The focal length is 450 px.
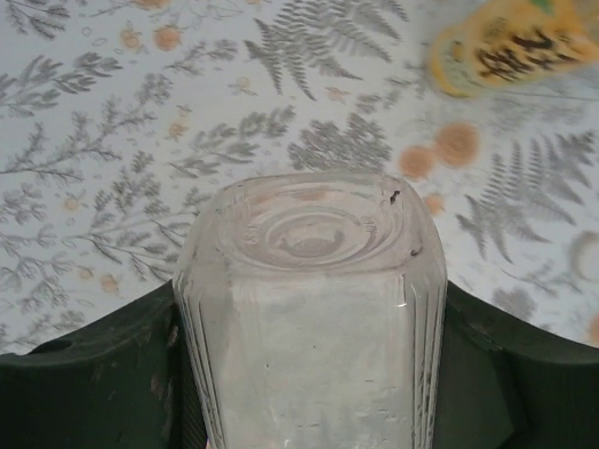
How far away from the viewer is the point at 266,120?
0.357 meters

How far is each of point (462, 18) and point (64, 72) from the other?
324 millimetres

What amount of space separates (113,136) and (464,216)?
299 millimetres

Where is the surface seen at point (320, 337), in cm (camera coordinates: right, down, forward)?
(0.5, 2.6, 10.2)

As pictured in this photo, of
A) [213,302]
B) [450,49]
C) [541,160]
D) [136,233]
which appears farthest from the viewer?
[541,160]

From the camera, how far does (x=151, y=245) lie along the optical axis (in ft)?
1.166

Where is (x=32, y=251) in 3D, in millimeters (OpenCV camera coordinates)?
(-202, 21, 343)

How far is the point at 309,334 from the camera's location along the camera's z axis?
0.335ft

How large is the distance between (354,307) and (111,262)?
298mm

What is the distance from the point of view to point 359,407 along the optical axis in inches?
4.31

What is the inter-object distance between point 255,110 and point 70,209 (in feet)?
0.529

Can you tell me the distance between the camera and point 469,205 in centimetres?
39.1

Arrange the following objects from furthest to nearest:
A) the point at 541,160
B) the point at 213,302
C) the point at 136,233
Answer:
the point at 541,160 > the point at 136,233 > the point at 213,302

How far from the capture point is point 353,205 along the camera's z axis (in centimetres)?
12.9

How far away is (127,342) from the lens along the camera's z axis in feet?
0.251

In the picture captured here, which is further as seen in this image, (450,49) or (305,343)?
(450,49)

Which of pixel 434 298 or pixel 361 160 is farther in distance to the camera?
pixel 361 160

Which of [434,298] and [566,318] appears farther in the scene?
[566,318]

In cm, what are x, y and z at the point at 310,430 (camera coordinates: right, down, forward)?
(0.3, 5.0, 11.1)

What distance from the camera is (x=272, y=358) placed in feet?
0.341

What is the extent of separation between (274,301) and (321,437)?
0.128ft

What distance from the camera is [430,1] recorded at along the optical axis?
366mm

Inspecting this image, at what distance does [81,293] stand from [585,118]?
0.461 metres
